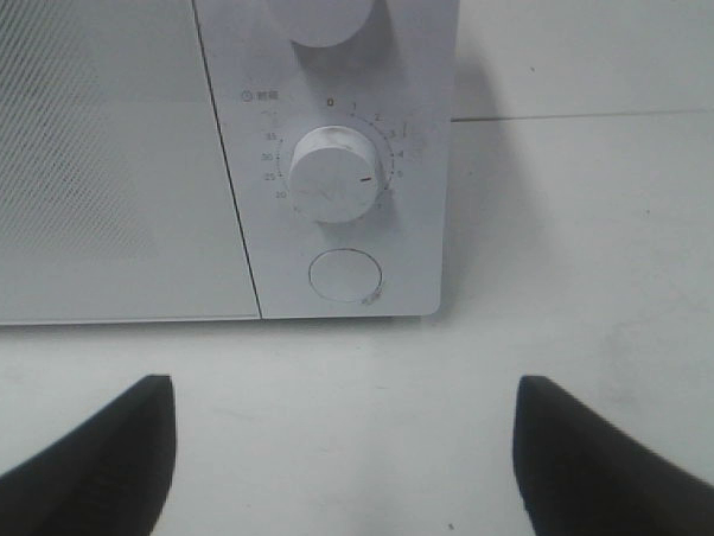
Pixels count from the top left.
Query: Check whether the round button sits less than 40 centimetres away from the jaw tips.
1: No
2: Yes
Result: 2
